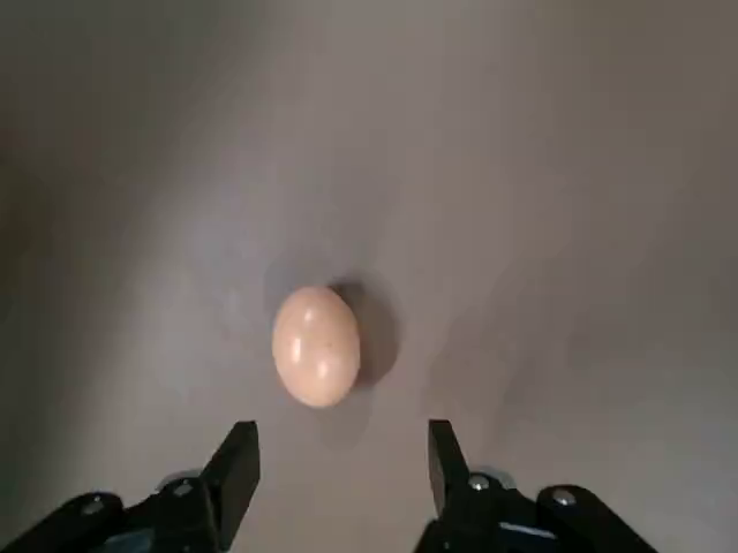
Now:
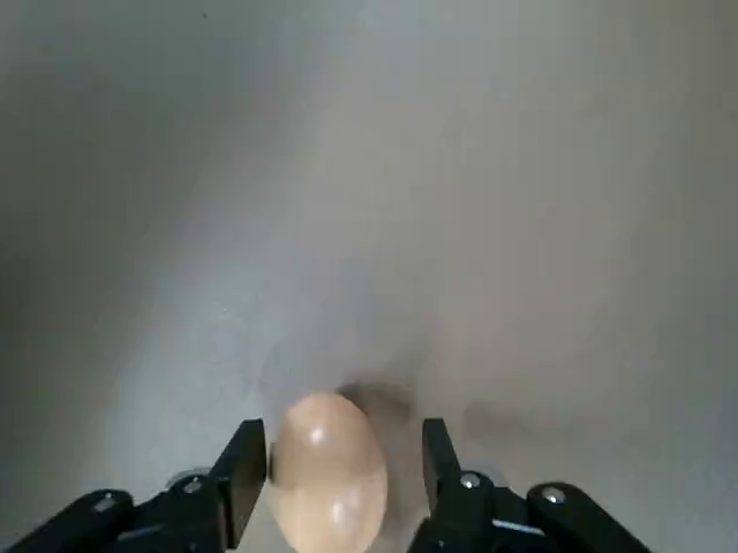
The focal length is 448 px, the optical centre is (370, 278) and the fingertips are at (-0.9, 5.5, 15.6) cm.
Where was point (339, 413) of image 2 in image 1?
[326, 302]
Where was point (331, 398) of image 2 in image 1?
[320, 291]
